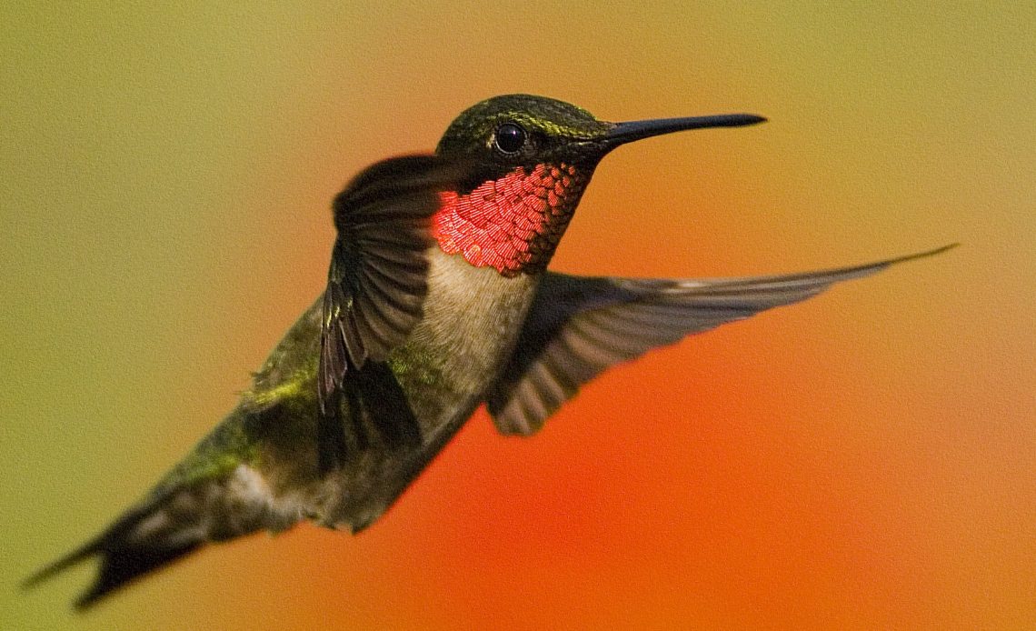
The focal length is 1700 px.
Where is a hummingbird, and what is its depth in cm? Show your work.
Pixel: (430, 336)
Opposite edges: (32, 579), (760, 119)
Span in the image = √((760 - 32)² + (579 - 119)²) = 861 px
Physical span ≈ 8.2 cm
Distance = focal length · physical span / span in the image = 1700 · 8.2 / 861 = 16.2 cm
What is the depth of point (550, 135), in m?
0.150
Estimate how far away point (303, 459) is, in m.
0.168
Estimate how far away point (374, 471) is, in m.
0.167
